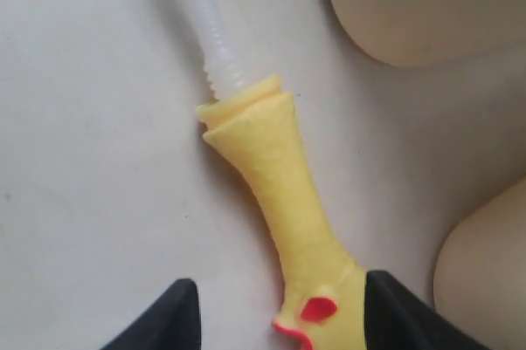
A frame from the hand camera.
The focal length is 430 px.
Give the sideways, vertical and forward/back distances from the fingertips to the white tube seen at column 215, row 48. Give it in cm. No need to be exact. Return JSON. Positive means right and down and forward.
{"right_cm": -2, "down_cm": -7, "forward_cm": 7}

